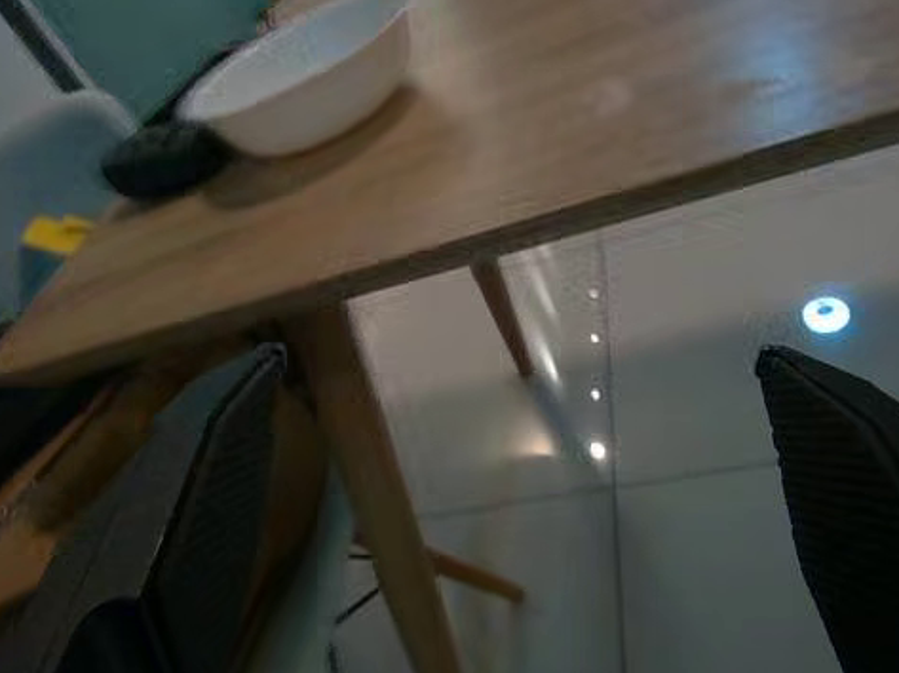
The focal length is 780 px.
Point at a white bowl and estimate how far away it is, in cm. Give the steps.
Location: (293, 90)
Edges: (217, 132), (408, 25)
Apparent size = sqrt((408 - 217)**2 + (132 - 25)**2) = 219 px
Real size ~ 12.5 cm
Depth = focal length * real size / apparent size = 780 * 12.5 / 219 = 44.5 cm
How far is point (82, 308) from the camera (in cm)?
41.8
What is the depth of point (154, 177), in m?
0.490
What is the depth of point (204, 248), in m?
0.415
